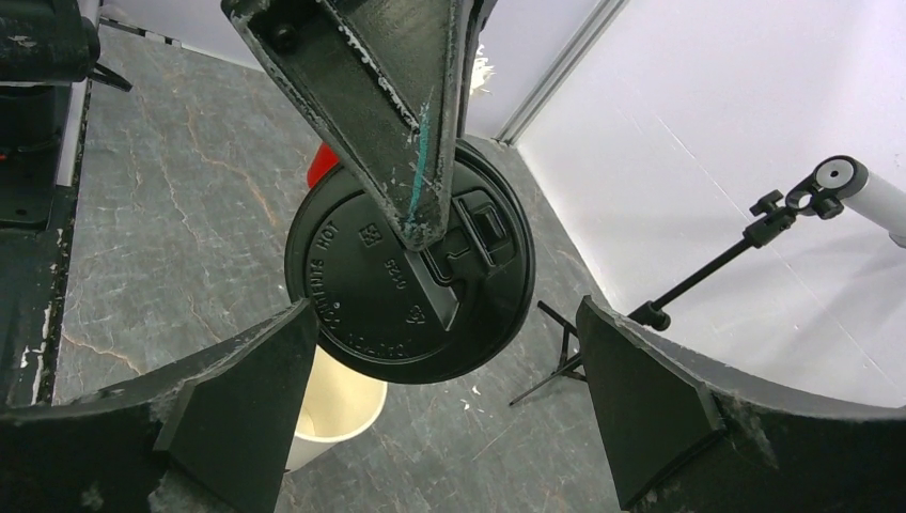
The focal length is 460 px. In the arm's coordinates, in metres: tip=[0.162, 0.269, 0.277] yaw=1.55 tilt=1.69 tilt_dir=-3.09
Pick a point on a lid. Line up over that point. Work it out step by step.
Lid: pixel (423, 310)
Spot straight below the gripper: (445, 310)
Gap right in the picture ~ -0.006 m
Gap up in the picture ~ 0.000 m
Picture right, in the arm's axes = (cos(yaw), sin(yaw)) = (cos(1.55), sin(1.55)) = (0.021, 1.000)
Picture up, in the arm's axes = (-sin(yaw), cos(yaw)) = (-1.000, 0.021)
Move = gap right * picture right + gap up * picture up = -0.006 * (0.021, 1.000) + 0.000 * (-1.000, 0.021) = (0.000, -0.006) m
Target = tip + move = (0.162, 0.269) + (0.000, -0.006) = (0.162, 0.263) m
Distance to move = sqrt(0.000**2 + (-0.006)**2) = 0.006 m
Lined up already (within 0.02 m)? 0.006 < 0.02, so yes
